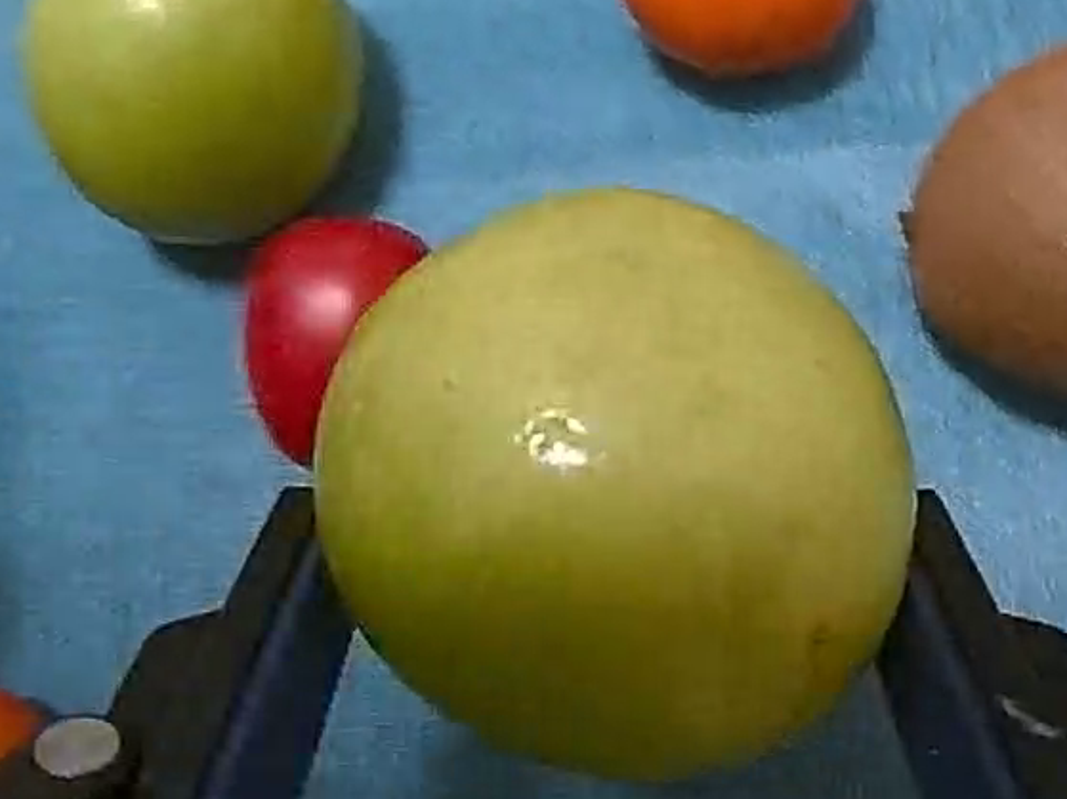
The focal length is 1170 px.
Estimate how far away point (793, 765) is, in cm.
13.9
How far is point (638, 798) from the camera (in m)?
0.14
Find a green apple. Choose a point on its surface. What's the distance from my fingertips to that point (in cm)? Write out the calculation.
Where the fingertips would meet: pixel (614, 548), depth ≈ 12.9 cm
Green apple: pixel (611, 479), depth ≈ 8.5 cm
Ahead = object depth − fingertip depth = 8.5 − 12.9 = -4.4 cm
Right of the fingertips ≈ -0.1 cm
Down from the fingertips ≈ -1.8 cm
Straight-line distance = √(ahead² + right² + down²) = √((-4.4)² + (-0.1)² + (-1.8)²) = 4.8 cm
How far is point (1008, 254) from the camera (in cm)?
13.2
